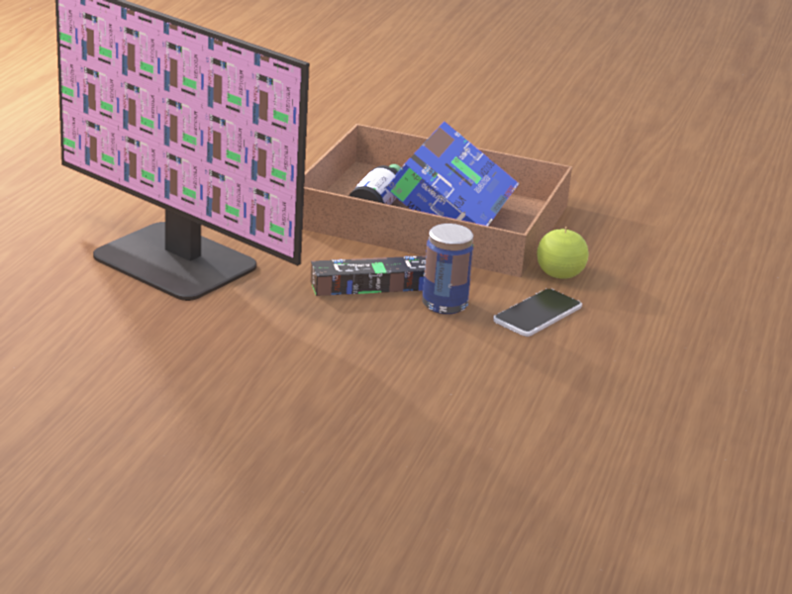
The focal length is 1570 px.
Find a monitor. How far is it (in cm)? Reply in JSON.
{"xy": [184, 140], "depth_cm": 235.4}
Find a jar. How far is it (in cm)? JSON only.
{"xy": [447, 268], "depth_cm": 233.9}
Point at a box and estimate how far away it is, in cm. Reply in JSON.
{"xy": [452, 179], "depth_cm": 257.4}
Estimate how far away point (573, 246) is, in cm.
246.9
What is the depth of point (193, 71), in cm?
229.1
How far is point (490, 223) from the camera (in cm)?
266.7
